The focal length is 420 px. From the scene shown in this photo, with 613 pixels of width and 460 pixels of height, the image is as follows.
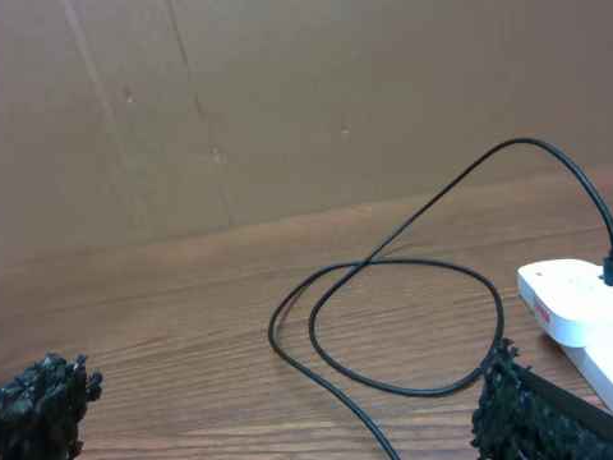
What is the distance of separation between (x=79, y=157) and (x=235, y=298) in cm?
36.1

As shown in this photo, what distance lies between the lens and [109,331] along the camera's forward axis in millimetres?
463

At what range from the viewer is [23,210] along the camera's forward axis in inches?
26.09

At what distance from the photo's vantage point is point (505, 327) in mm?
352

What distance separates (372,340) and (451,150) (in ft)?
1.124

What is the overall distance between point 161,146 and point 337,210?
0.282 meters

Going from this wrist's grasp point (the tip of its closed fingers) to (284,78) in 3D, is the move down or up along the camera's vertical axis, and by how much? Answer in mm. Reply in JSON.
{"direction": "up", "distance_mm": 240}

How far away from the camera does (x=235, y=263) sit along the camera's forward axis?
1.792 feet

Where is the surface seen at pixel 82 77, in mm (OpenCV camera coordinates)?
(-319, -217, 569)

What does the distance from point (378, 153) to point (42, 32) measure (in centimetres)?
49.5

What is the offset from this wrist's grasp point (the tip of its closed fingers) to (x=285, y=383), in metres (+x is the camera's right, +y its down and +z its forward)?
(-0.013, 0.093, 0.248)

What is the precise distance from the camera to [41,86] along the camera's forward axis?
576 millimetres

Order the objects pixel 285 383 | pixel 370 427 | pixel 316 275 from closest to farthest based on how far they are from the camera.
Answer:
pixel 370 427 → pixel 285 383 → pixel 316 275

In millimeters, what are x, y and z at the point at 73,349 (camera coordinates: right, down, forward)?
(-259, 133, 447)

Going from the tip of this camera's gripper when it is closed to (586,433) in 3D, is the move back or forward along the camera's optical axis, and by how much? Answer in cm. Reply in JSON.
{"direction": "back", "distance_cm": 2.8}

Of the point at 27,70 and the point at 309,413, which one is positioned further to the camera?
the point at 27,70

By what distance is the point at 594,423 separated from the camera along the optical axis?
6.7cm

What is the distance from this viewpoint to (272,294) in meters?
0.466

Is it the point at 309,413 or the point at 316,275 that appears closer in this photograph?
the point at 309,413

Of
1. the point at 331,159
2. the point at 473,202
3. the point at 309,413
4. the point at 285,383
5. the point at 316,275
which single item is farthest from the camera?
the point at 331,159

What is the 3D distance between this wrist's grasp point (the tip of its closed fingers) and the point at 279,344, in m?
0.303

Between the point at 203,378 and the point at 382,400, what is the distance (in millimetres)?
159

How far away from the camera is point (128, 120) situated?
0.594 meters

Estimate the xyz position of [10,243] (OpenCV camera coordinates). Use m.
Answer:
(-0.514, 0.023, 0.691)

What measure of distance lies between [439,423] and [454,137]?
0.416 meters

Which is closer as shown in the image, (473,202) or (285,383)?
(285,383)

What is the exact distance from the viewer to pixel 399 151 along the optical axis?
0.600 m
